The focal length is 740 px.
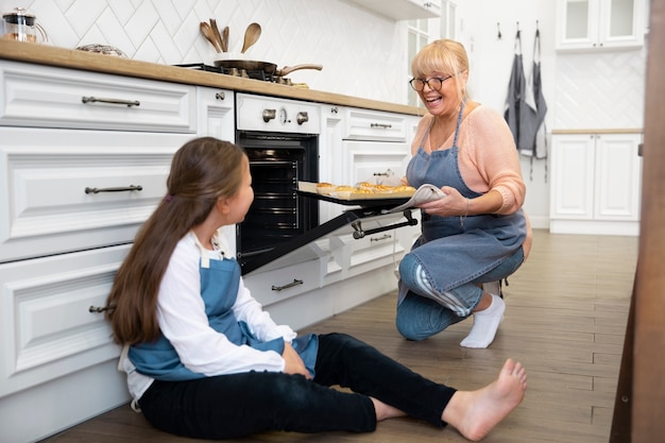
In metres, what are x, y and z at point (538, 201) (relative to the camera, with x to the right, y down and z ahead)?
(1.97, -0.19, 7.07)

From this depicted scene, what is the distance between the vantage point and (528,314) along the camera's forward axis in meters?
3.21

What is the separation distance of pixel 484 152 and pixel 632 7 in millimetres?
4645

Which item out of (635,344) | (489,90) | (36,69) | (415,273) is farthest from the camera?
(489,90)

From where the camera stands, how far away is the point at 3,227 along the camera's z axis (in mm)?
1620

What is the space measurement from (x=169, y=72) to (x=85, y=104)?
0.30m

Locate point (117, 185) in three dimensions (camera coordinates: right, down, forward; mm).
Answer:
(-557, -94, 1912)

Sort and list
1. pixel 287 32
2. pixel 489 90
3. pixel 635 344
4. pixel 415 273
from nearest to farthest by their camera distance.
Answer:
1. pixel 635 344
2. pixel 415 273
3. pixel 287 32
4. pixel 489 90

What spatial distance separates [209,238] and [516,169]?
116 centimetres

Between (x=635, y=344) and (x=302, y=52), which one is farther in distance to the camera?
(x=302, y=52)

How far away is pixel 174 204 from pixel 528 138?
5.59 m

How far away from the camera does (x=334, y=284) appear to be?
3.20m

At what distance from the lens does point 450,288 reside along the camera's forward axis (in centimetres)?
253

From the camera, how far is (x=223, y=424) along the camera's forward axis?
169cm

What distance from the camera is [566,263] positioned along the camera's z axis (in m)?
4.69

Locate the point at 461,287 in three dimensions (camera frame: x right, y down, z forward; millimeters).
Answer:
(452, 231, 2584)

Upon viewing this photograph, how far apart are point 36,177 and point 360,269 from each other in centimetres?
186

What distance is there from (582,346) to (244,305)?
137cm

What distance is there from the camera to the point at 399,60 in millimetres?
4969

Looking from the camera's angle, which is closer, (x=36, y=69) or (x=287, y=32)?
(x=36, y=69)

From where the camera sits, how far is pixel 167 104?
2.06 metres

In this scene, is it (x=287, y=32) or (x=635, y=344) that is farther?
(x=287, y=32)

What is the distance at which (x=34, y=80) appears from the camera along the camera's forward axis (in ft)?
5.49
